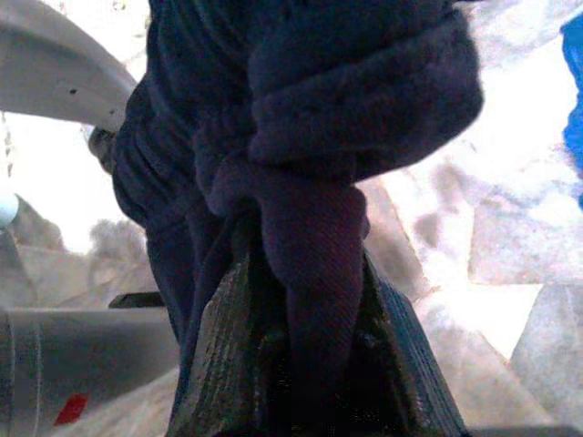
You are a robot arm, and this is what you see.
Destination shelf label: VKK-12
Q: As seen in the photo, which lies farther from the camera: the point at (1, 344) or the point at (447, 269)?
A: the point at (447, 269)
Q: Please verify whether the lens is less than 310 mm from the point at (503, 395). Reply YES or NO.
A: NO
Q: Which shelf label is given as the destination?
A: The destination shelf label is VKK-12.
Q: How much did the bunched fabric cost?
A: Can't tell from the photo
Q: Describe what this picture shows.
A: A bunched-up piece of dark fabric fills the middle of a close-up view, above a pale, patchy surface with grey parts at the left side.
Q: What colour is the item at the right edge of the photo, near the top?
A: Bright blue
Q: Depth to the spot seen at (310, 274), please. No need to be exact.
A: 61 mm
